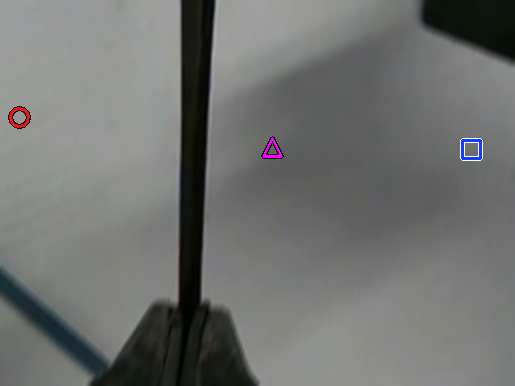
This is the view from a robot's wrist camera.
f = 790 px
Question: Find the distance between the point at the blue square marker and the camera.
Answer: about 35.7 cm

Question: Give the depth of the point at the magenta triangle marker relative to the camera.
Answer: about 29.9 cm

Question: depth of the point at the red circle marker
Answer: about 24.6 cm

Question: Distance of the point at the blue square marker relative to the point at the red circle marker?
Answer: about 20.3 cm

